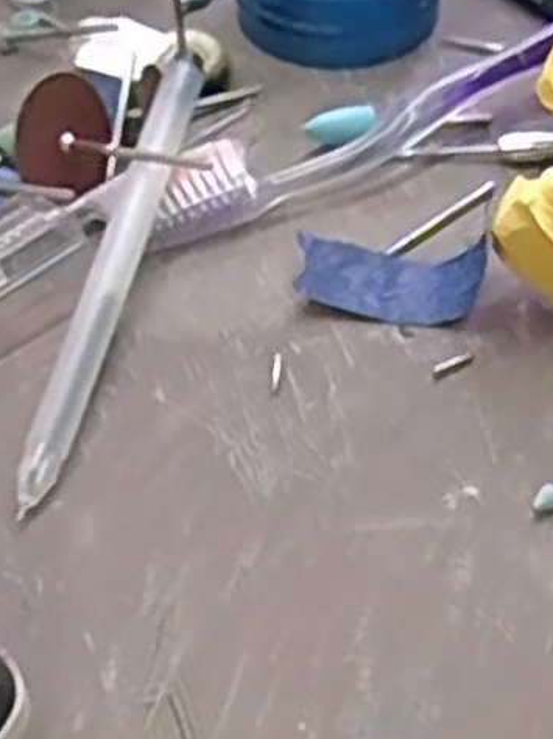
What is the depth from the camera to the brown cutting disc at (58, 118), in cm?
28.8
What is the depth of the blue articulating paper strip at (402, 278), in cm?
28.1
